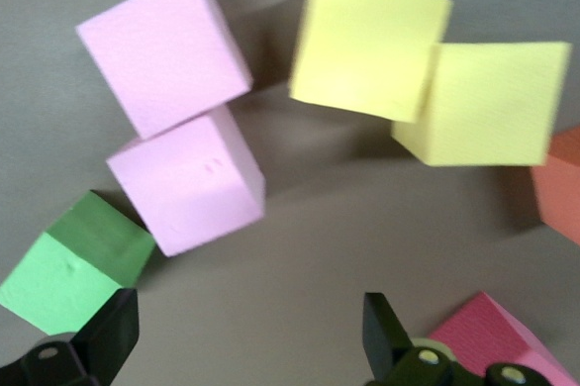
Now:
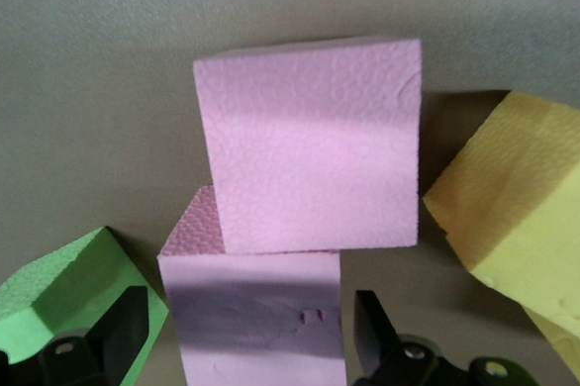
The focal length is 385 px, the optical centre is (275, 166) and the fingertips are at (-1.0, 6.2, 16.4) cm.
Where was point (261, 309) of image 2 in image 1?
[182, 173]
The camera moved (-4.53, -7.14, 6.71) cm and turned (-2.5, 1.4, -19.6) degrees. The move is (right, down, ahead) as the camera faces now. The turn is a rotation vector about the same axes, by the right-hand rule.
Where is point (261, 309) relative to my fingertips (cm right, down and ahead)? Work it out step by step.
Match in image 1: (182, 173)
Lens distortion: small
With the camera's turn undone = (182, 173) rotated by (2.5, -1.4, 19.6) degrees = (178, 123)
Disparity in y = 123 - 309 = -186 px
Pixels from centre = 123 - 166 = -43 px
Depth = (focal length · move down - pixels from centre · move ahead) / disparity = (385 · (-7.14) - (-43) · 6.71) / (-186) = (-2748.9 - (-288.53)) / (-186) = -2460.37 / (-186) = 13.2 cm
Right of the camera = (x - centre x) · depth / focal length = (261 - 275) · 13.2 / 385 = -0.5 cm
Down from the camera = (y - centre y) · depth / focal length = (309 - 166) · 13.2 / 385 = 4.9 cm
From the fingertips = (right, down, depth) - fingertips = (-0.5, 4.9, 13.2) - (-1.0, 6.2, 16.4) = (0.5, -1.3, -3.2) cm
Between the fingers? maybe
